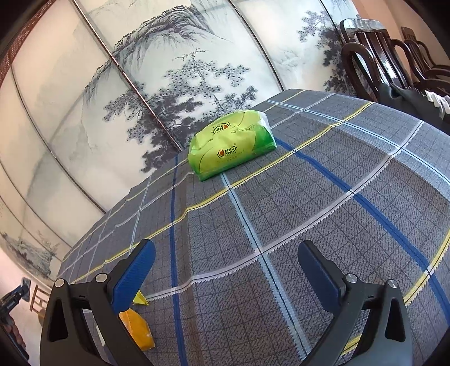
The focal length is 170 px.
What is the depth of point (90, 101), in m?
0.430
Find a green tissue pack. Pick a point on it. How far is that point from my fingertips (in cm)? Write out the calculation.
Where the fingertips would meet: at (227, 238), depth ~ 12.9 cm
Green tissue pack: at (231, 144), depth ~ 24.6 cm
Forward = object depth - fingertip depth = 24.6 - 12.9 = 11.7 cm
Right of the fingertips ~ 0.6 cm
Down from the fingertips ~ -10.4 cm
Straight-line distance = sqrt(forward**2 + right**2 + down**2) = sqrt(11.7**2 + 0.6**2 + (-10.4)**2) = 15.7 cm
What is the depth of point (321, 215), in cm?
13.8
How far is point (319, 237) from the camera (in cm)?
12.5
